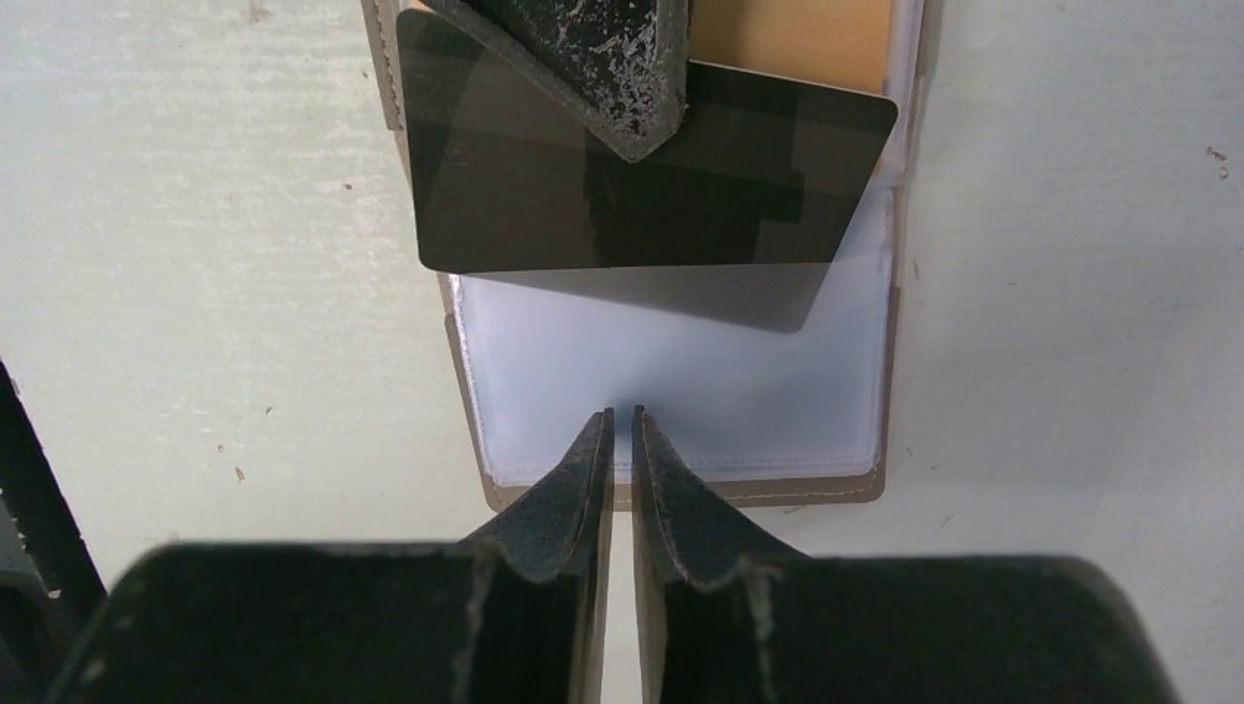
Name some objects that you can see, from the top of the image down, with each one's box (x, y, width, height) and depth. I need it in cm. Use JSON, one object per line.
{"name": "orange cardboard piece", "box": [691, 0, 201, 94], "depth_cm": 11.2}
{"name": "white rectangular box", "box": [362, 0, 562, 509], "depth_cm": 15.0}

